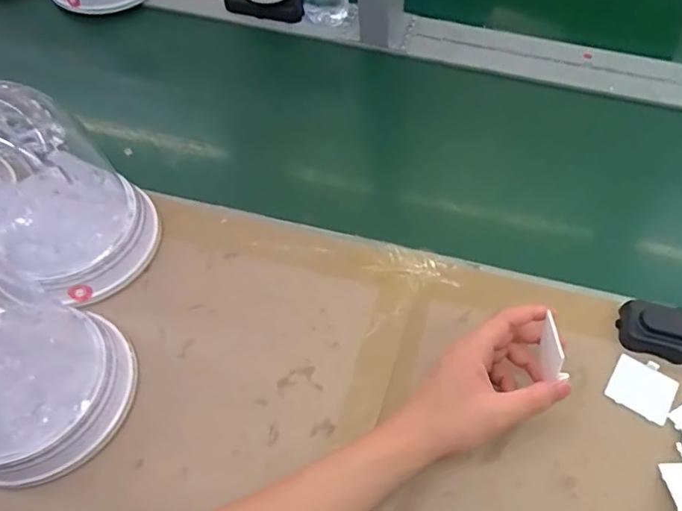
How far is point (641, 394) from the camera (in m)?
0.490
